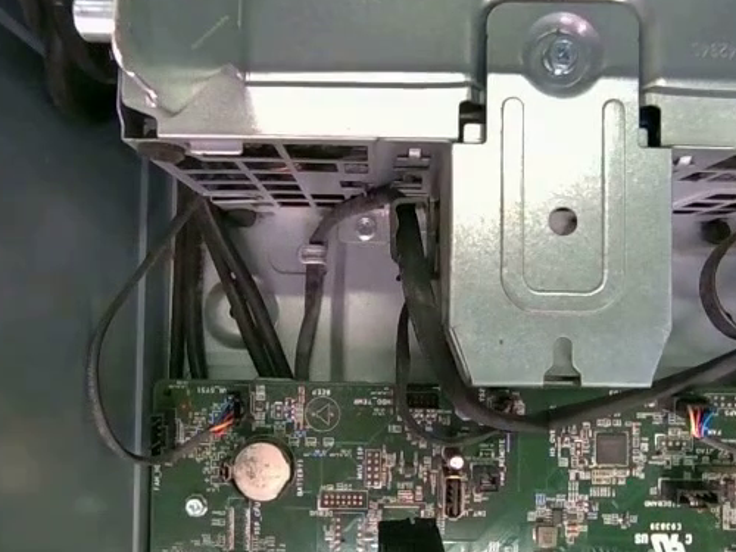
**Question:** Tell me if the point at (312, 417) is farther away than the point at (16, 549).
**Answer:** yep

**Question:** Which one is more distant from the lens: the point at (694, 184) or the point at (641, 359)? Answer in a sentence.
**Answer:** Of the point at (694, 184) and the point at (641, 359), the more distant from the viewpoint is the point at (694, 184).

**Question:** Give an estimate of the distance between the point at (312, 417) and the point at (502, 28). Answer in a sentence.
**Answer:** The segment joining the point at (312, 417) and the point at (502, 28) has a length of 5.4 in.

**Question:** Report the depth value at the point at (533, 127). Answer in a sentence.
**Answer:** The image puts the point at (533, 127) at a depth of 5.0 in.

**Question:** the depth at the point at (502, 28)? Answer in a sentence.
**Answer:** From the look of it, the point at (502, 28) is 5.1 in from the camera.

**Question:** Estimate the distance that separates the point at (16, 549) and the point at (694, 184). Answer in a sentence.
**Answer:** The direct distance between the point at (16, 549) and the point at (694, 184) works out to 7.7 in.

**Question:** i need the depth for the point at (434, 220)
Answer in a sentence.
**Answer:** The z-distance from the camera to the point at (434, 220) is 5.8 in.

